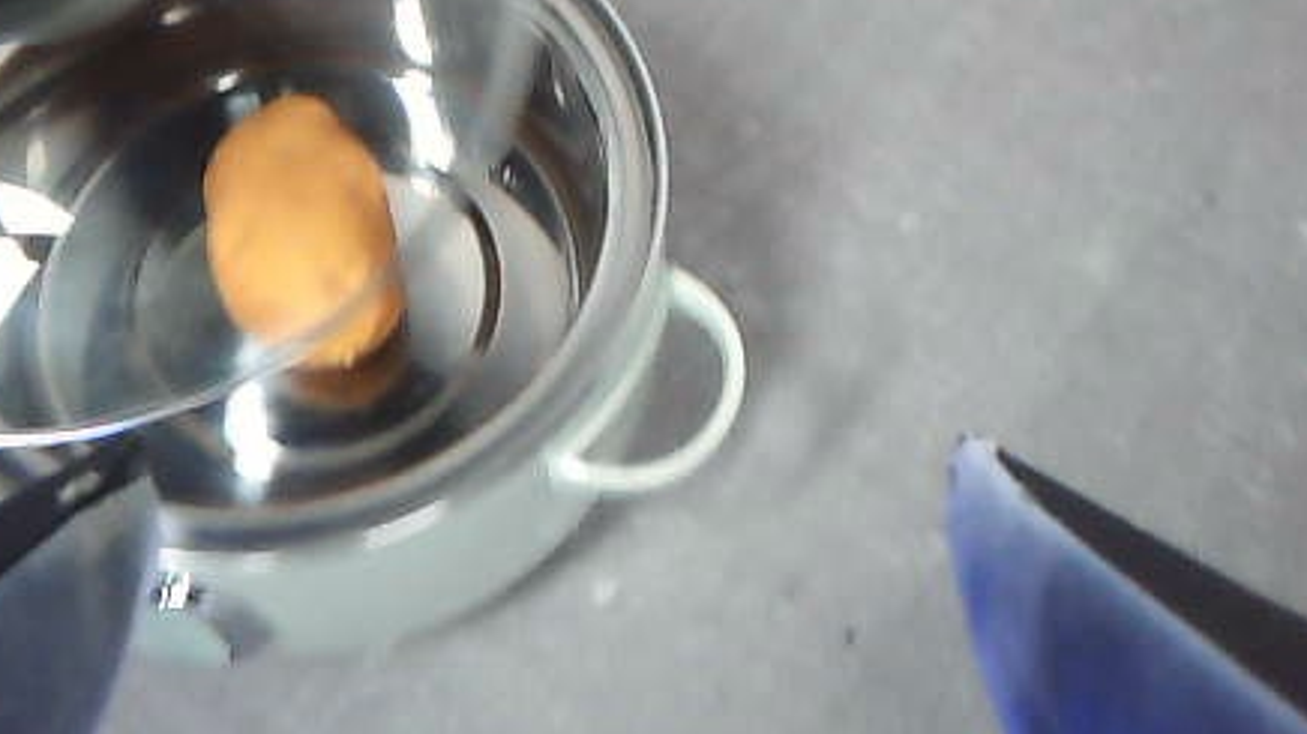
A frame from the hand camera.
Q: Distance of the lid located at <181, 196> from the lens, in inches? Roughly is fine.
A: 19 inches
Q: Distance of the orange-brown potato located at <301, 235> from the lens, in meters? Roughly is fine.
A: 0.42 meters
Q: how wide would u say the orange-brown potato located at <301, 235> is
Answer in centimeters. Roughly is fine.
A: 6 centimeters
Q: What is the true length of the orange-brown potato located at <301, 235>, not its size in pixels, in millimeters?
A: 90 millimeters
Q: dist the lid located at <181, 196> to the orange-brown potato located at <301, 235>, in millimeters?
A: 86 millimeters
